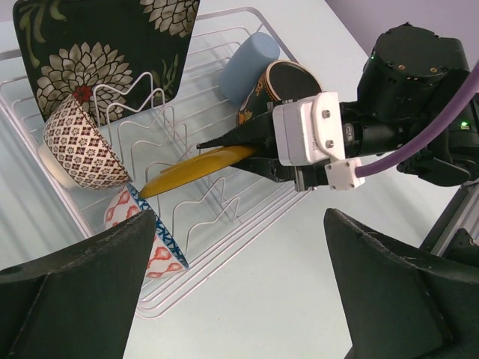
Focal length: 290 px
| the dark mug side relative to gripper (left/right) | right |
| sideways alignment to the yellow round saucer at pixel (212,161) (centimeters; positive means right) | -2.5 |
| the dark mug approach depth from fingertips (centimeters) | 30.3 |
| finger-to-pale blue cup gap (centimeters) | 35.8 |
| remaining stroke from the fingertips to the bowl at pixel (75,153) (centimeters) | 12.0 |
